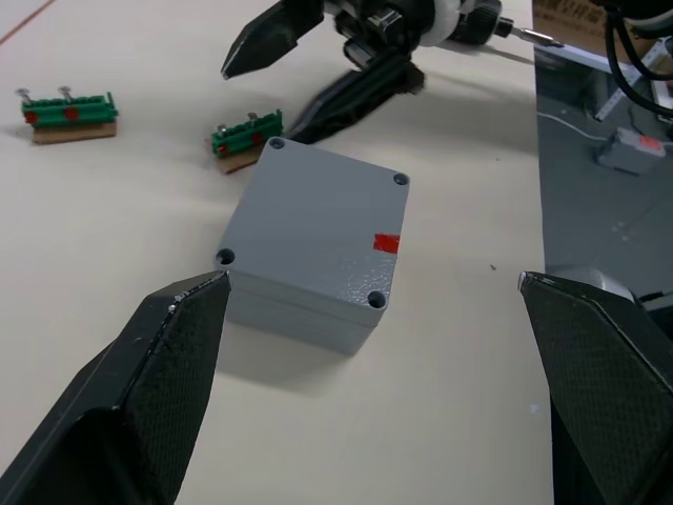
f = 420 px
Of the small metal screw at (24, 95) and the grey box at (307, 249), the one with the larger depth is the small metal screw.
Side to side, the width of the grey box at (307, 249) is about 71 millimeters.
